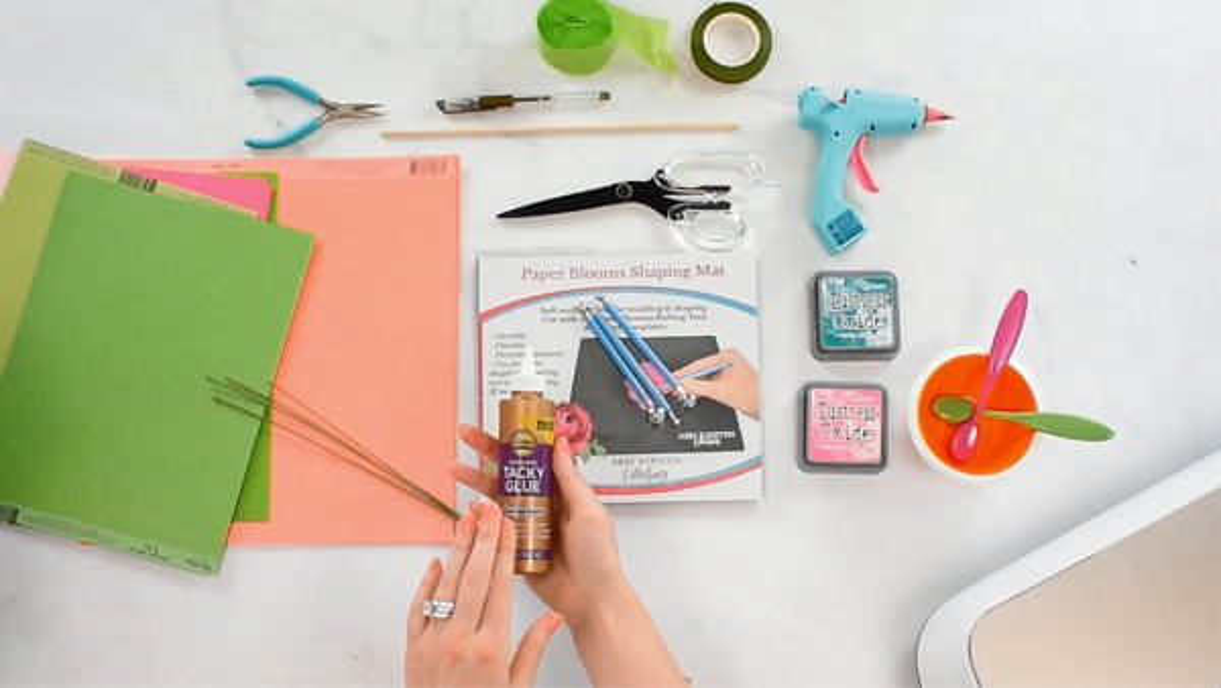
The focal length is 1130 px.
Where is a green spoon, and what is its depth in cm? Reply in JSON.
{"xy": [1024, 418], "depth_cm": 83.5}
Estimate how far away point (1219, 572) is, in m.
0.798
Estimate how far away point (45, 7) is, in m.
0.939
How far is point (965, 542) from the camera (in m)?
0.893
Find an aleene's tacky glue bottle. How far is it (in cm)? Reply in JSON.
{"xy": [528, 467], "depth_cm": 77.8}
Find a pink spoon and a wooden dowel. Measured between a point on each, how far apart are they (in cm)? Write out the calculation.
Pink spoon: at (994, 373), depth ≈ 83.7 cm
Wooden dowel: at (574, 131), depth ≈ 92.0 cm
Offset in the image plane ≈ 37.0 cm
Depth offset = 92.0 - 83.7 = 8.3 cm
Straight-line distance = √(offset in the image plane² + depth offset²) = √(37.0² + 8.3²) = 37.9 cm
